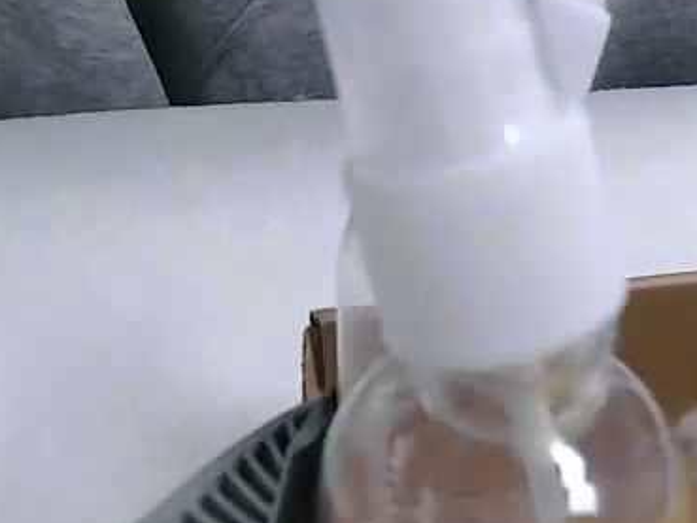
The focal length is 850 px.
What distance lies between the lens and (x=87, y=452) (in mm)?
207

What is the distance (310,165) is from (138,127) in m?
0.067

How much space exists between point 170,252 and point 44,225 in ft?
0.138

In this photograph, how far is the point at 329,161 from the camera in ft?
1.012

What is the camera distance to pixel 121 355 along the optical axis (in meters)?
0.232

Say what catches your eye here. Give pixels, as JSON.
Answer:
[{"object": "clear bottle", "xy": [499, 454]}]

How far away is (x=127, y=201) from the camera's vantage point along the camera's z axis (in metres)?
0.286

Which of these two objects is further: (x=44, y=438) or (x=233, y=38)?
(x=233, y=38)

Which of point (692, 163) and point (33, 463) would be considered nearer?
point (33, 463)

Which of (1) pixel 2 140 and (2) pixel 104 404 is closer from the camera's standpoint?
(2) pixel 104 404

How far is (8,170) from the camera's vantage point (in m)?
0.297

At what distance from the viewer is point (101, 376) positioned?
22.6 centimetres

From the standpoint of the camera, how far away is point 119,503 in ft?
0.643

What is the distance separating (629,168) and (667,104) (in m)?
0.057

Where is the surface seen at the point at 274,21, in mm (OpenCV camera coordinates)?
(-29, -94, 335)

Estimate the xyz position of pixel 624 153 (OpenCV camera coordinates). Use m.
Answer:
(0.104, -0.041, 0.314)

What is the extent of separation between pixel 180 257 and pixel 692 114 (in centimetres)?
21.3

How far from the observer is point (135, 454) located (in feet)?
0.678
